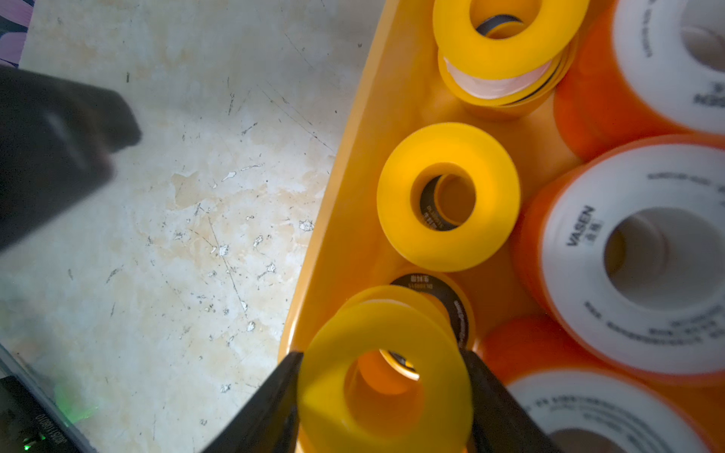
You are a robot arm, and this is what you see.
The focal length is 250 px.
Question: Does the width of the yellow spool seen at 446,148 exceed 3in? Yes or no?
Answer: no

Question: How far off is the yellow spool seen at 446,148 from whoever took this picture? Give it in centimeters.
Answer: 10.2cm

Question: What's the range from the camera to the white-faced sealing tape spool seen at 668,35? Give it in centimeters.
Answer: 8.1cm

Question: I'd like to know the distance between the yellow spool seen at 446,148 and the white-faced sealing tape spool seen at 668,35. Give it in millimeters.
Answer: 74mm

